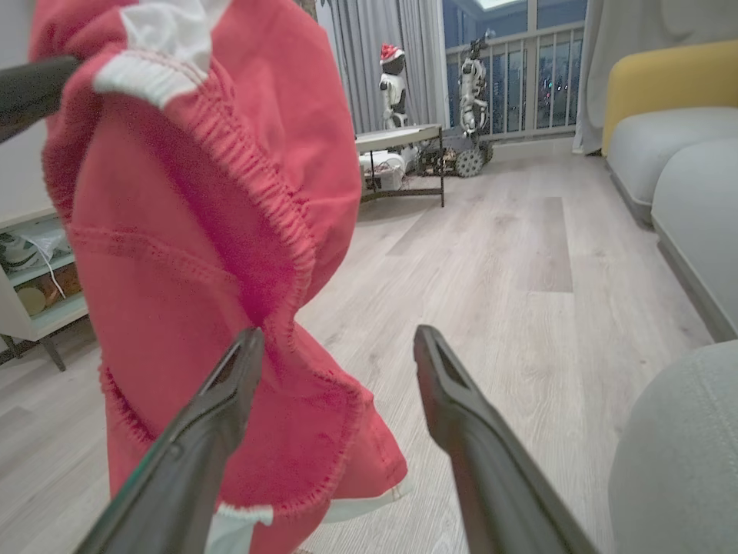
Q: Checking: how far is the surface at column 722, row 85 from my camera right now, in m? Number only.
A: 2.097
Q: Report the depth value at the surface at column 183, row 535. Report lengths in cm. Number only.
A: 6.2
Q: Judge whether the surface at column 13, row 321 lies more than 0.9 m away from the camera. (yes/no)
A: Yes
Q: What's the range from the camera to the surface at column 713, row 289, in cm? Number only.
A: 93.6
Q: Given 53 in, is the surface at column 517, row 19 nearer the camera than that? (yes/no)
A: No
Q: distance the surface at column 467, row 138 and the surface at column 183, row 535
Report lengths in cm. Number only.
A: 329.3
